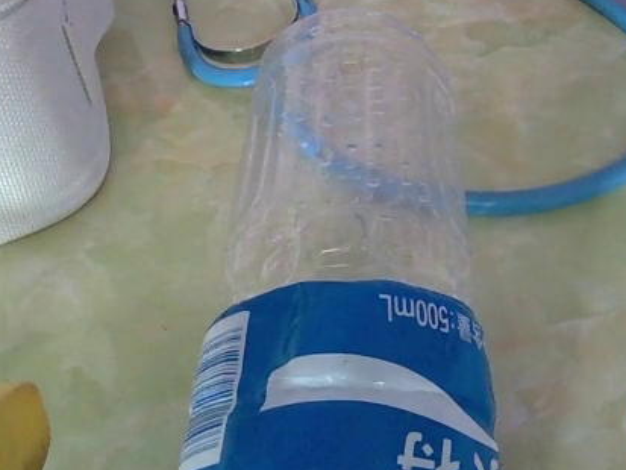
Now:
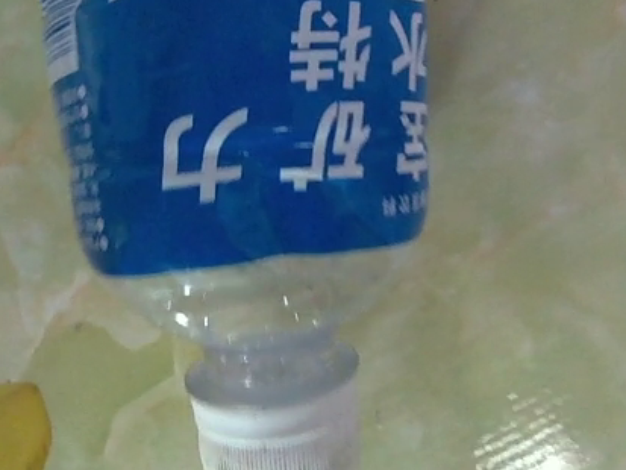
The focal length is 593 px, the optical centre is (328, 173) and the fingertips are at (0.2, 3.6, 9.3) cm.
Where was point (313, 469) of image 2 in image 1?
out of view
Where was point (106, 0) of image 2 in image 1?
[257, 410]
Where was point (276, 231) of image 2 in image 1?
out of view
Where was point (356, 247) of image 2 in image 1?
out of view
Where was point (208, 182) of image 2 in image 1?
out of view
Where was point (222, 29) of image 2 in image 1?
[344, 444]
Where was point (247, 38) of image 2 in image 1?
[363, 455]
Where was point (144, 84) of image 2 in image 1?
out of view
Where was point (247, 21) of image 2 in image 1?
[365, 441]
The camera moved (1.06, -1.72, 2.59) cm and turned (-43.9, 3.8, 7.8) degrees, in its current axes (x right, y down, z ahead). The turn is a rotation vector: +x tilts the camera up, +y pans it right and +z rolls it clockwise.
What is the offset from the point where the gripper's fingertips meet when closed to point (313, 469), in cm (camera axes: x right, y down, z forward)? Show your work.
Match in image 1: out of view, so can't triangulate
Depth ≈ 9.8 cm
Right of the camera = (x − centre x) × depth ÷ focal length = (313 − 328) × 9.8 ÷ 593 = -0.2 cm
Down from the camera = (y − centre y) × depth ÷ focal length = (469 − 173) × 9.8 ÷ 593 = 4.9 cm
Offset = (right, down, depth) − fingertips = (-0.2, 4.9, 9.8) − (0.2, 3.6, 9.3) = (-0.4, 1.3, 0.5) cm
Would the fingertips close on that exact spot? maybe
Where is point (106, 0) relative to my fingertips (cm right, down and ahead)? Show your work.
Match in image 1: (257, 410)
Lens distortion: small
Corrected for the turn = (257, 410) rotated by (43.9, -3.8, -7.8) degrees = (216, -56)
Disparity in x = 216 − 106 = 110 px
Pixels from centre = 216 − 328 = -112 px
Depth = (focal length × move right − pixels from centre × move ahead) ÷ disparity = (593 × 1.06 − (-112) × 2.59) ÷ 110 = (628.58 − (-290.08)) ÷ 110 = 918.66 ÷ 110 = 8.4 cm
Right of the camera = (x − centre x) × depth ÷ focal length = (106 − 328) × 8.4 ÷ 593 = -3.1 cm
Down from the camera = (y − centre y) × depth ÷ focal length = (0 − 173) × 8.4 ÷ 593 = -2.5 cm
Offset = (right, down, depth) − fingertips = (-3.1, -2.5, 8.4) − (0.2, 3.6, 9.3) = (-3.3, -6.1, -0.9) cm
Would the fingertips close on that exact spot? no
